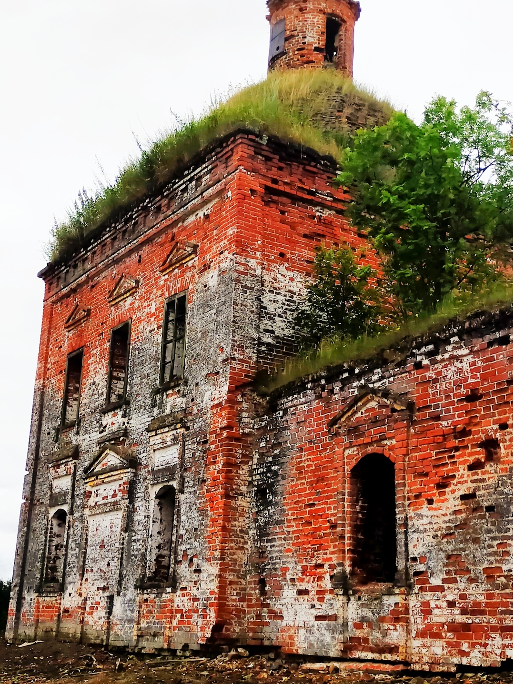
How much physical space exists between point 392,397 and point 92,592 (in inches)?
314

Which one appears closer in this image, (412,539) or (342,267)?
(412,539)

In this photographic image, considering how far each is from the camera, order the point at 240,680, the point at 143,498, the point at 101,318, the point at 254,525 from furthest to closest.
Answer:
the point at 101,318, the point at 143,498, the point at 254,525, the point at 240,680

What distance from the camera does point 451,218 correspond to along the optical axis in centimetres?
1235

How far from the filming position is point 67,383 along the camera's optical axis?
18769 mm

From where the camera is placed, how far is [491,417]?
877 centimetres

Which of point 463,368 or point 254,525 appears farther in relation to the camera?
point 254,525

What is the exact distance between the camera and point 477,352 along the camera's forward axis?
29.8 feet

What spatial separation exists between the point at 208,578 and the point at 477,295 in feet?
18.1

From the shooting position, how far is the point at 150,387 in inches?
598

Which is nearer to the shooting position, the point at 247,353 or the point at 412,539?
the point at 412,539

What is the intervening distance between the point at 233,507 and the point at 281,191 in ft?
17.3

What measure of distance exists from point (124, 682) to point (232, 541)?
243cm

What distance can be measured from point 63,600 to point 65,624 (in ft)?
1.50

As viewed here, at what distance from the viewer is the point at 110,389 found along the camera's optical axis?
16.8 metres

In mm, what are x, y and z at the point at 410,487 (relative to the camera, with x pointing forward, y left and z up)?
(9534, -1697, -1596)

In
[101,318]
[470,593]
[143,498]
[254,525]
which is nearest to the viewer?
[470,593]

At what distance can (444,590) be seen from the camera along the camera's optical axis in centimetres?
883

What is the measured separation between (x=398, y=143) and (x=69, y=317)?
370 inches

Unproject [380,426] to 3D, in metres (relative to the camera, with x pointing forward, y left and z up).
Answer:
(10.21, -1.46, -0.99)

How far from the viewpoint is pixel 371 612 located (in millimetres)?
9756

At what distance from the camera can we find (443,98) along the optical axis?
12451mm

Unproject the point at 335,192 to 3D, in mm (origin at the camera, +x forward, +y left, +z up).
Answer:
(14894, -1364, 2581)
